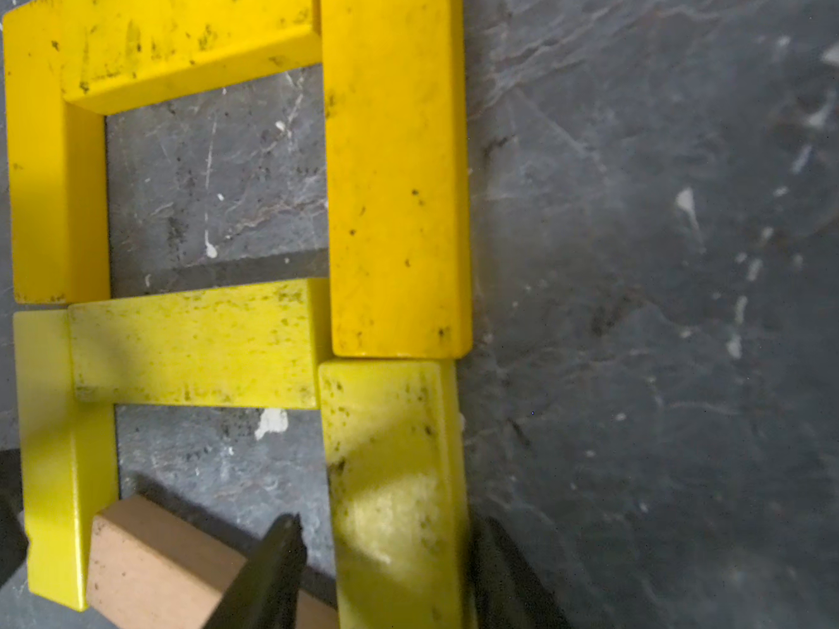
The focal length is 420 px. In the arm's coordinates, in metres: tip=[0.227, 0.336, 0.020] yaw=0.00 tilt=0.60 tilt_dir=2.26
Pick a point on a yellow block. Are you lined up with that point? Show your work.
Yellow block: at (69, 452)
Going straight down, the gripper lands at: (394, 535)
Offset right in the image ≈ -0.106 m
Offset up in the image ≈ 0.004 m
Image right, in the arm's axes = (cos(yaw), sin(yaw)) = (cos(0.00), sin(0.00)) = (1.000, 0.000)
Image up, in the arm's axes = (-sin(yaw), cos(yaw)) = (0.000, 1.000)
Move = offset right × image right + offset up × image up = -0.106 × (1.000, 0.000) + 0.004 × (0.000, 1.000) = (-0.106, 0.004) m
New position = tip + move = (0.227, 0.336) + (-0.106, 0.004) = (0.121, 0.340) m
Length of the move = √((-0.106)² + 0.004²) = 0.106 m
Lined up (within 0.02 m)? 0.106 ≥ 0.02, so no
